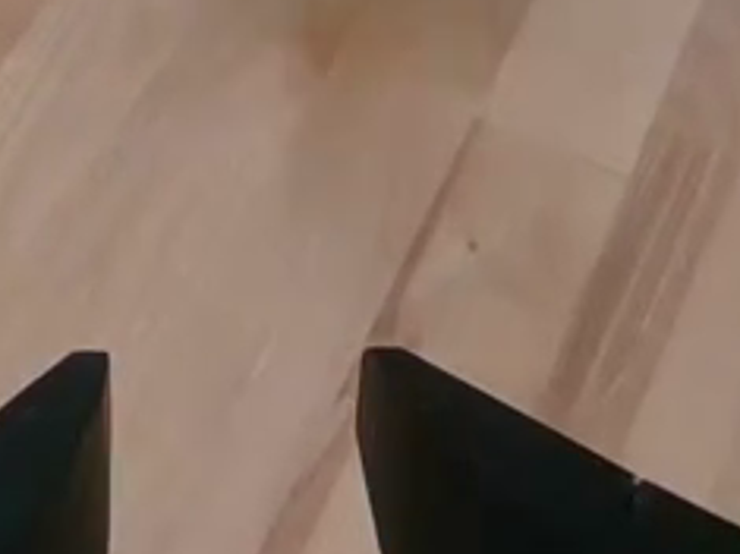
> Could you estimate how far the point at [240, 354] is from the camera?
1. 28 cm
2. 45 cm
3. 71 cm
4. 112 cm
1
> Which of these is closer to the viewer: the point at [420, 269] or the point at [703, 23]?
1. the point at [420, 269]
2. the point at [703, 23]
1
> Measure how far the point at [703, 23] and the point at [240, 354] are from each other.
1. 167 cm
2. 19 cm
3. 39 cm
4. 80 cm
2
> How far away from the viewer does the point at [470, 247] sit?
1. 31 cm
2. 15 cm
3. 4 cm
4. 7 cm
1
> the depth at the point at [584, 184]?
1. 15 cm
2. 70 cm
3. 32 cm
3
> How far back from the lens is the point at [653, 36]?
1. 35 cm
2. 150 cm
3. 311 cm
4. 72 cm
1
> Please determine how far apart the point at [584, 184] and the point at [420, 269] are.
1. 3 cm
2. 6 cm
3. 11 cm
4. 2 cm
2
> the point at [489, 136] further than 21 cm from cam
1. No
2. Yes
2
